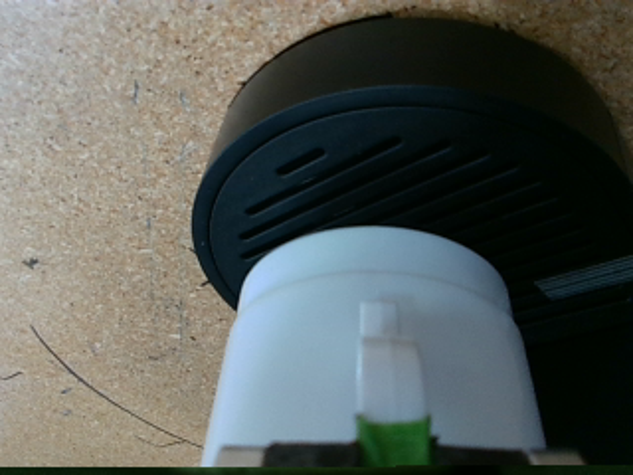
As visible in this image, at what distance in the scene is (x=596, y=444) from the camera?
6.21 inches

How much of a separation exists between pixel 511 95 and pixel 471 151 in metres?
0.015

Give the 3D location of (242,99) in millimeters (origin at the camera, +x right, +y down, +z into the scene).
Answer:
(-22, -35, 156)

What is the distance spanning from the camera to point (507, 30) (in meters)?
0.141

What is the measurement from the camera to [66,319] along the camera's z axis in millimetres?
272

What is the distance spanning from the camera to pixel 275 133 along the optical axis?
0.136 meters

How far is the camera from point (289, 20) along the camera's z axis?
0.148 m

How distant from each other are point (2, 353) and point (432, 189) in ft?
0.846

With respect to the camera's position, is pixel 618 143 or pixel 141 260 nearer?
pixel 618 143

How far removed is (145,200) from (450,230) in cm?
10.7

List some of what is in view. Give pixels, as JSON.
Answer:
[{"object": "cup", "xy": [374, 347]}, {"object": "handle", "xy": [388, 367]}]

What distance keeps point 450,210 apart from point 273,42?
61 millimetres

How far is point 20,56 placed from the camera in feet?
0.546

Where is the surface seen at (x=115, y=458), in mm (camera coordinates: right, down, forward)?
(-139, 146, 400)

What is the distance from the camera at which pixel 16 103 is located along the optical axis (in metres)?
0.180

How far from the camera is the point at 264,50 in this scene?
0.155m

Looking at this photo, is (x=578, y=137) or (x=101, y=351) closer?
(x=578, y=137)

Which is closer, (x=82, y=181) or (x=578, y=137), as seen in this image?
(x=578, y=137)
